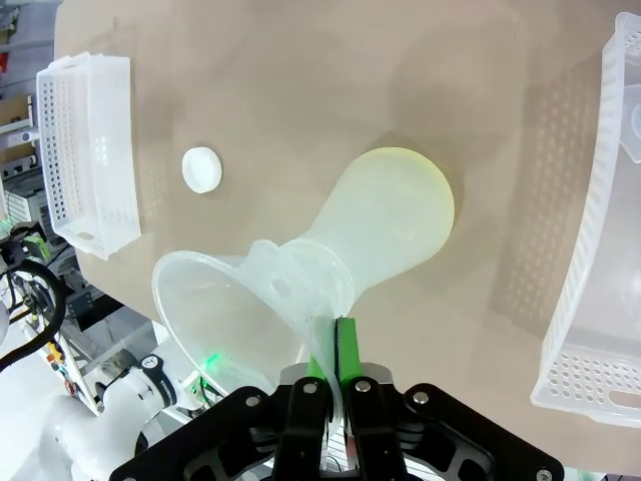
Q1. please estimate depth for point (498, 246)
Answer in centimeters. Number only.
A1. 28.5

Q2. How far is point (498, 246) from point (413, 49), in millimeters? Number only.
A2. 179

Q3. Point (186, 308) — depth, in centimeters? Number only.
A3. 15.4

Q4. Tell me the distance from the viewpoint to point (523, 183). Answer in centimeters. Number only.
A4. 25.8

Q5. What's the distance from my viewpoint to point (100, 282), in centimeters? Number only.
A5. 64.6

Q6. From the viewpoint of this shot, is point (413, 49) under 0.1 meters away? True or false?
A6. false

